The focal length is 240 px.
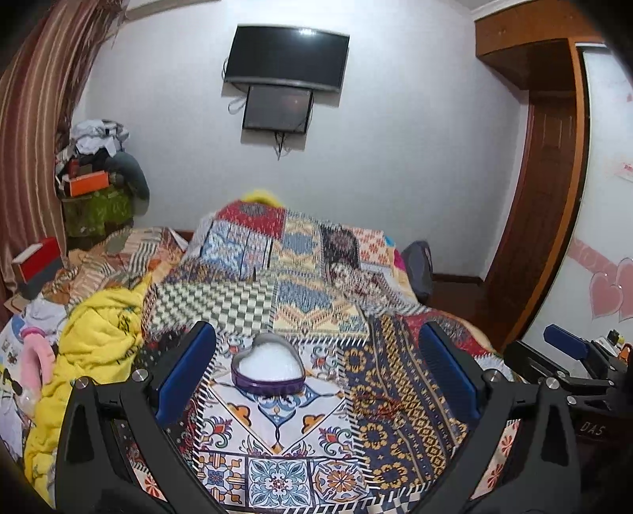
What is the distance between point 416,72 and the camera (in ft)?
4.058

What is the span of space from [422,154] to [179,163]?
5.533 feet

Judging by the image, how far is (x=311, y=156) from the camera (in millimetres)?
1470

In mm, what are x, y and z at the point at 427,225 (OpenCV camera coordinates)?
(860, -226, 1757)

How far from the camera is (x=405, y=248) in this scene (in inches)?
71.75

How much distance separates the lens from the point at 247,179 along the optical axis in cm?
149.1

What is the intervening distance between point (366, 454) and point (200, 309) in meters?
0.348

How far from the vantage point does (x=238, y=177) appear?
58.15 inches

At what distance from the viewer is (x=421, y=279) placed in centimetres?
155.9

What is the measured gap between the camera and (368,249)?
0.906 m

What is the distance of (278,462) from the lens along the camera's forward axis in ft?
0.630

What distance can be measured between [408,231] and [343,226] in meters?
0.947

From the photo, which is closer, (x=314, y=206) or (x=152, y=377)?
(x=152, y=377)

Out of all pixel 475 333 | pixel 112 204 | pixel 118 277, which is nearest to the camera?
pixel 475 333

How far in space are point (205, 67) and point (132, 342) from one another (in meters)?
1.627

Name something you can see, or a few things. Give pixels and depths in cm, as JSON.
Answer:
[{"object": "matt printed cloth quilt", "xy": [317, 435], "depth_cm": 23.9}, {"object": "heart-shaped box", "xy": [268, 370], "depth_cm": 29.8}]

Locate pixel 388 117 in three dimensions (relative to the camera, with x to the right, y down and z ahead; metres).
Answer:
(0.471, -0.913, 1.383)

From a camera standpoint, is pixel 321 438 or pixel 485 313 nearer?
pixel 321 438
